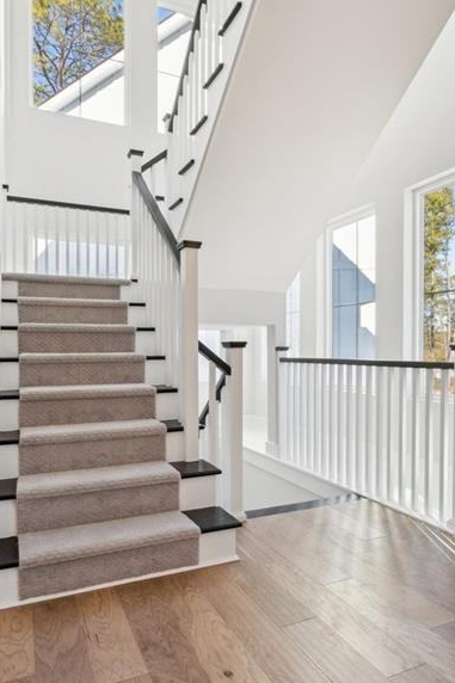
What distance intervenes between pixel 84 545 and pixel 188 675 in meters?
0.69

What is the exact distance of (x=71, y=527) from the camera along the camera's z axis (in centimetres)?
201

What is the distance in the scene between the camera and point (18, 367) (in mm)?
2626

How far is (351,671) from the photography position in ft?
4.49

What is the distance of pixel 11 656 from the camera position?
142cm

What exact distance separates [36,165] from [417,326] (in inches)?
149

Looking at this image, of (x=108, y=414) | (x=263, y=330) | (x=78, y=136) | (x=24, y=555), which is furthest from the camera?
(x=263, y=330)

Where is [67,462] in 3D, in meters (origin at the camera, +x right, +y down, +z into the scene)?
(-0.77, 0.58, 2.23)

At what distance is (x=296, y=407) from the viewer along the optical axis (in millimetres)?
4033

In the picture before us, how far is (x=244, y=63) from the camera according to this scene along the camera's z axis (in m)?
2.73

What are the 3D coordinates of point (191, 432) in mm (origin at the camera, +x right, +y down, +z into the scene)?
(-193, 489, 2503)

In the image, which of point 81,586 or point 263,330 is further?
point 263,330

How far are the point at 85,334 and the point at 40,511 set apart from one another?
130 centimetres

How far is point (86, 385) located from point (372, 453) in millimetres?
1967

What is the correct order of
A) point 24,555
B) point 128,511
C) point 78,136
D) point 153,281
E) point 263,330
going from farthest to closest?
point 263,330
point 78,136
point 153,281
point 128,511
point 24,555

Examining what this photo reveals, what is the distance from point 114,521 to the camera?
2095 millimetres

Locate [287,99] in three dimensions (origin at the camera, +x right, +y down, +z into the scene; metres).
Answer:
(0.35, -1.42, 2.95)

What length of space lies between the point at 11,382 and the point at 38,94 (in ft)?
11.5

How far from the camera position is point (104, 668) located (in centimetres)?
137

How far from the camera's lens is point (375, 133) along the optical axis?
3.34m

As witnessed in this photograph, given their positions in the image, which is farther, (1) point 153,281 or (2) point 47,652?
(1) point 153,281

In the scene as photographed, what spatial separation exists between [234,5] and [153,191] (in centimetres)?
181

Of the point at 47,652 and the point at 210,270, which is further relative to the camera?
the point at 210,270
